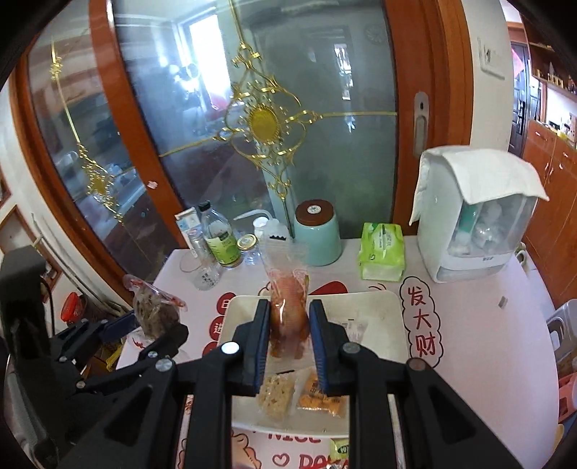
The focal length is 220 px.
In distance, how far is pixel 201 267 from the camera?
1.922ft

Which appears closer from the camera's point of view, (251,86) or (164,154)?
(251,86)

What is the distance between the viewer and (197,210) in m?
0.60

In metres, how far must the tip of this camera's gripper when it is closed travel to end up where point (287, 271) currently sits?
0.02

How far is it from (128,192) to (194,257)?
0.36 meters

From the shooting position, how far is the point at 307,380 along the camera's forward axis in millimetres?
320

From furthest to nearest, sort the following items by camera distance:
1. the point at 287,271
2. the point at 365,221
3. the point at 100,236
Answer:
the point at 100,236
the point at 365,221
the point at 287,271

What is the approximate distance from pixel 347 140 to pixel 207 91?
0.33 metres

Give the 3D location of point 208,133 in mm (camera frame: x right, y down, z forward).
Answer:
(-189, -268, 441)

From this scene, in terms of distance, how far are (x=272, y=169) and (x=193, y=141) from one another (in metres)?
0.21

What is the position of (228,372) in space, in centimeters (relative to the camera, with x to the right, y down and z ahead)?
(-2.2, 4.5, 6.9)

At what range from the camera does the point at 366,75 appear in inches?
12.71

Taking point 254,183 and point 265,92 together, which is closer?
point 265,92

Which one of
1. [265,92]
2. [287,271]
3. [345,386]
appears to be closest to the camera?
[345,386]

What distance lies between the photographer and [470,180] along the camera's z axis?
0.25m

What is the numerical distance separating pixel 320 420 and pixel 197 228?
1.777ft

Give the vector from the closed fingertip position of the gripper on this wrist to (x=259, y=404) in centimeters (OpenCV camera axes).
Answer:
(-5.2, 22.8, 17.3)

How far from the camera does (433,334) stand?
0.35m

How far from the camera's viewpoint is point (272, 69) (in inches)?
13.14

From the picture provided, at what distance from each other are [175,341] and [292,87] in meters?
0.47

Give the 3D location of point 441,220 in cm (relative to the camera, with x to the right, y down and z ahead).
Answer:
(29.0, -5.4, 34.7)

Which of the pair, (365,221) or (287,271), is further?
(365,221)

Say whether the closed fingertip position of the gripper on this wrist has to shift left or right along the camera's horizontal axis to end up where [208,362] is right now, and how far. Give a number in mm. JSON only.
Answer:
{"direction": "left", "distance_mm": 30}

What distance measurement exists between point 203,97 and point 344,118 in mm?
313

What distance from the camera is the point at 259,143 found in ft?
1.49

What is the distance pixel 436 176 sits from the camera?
342 millimetres

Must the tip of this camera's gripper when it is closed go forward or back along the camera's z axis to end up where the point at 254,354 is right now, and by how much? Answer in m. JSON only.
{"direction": "back", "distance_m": 0.052}
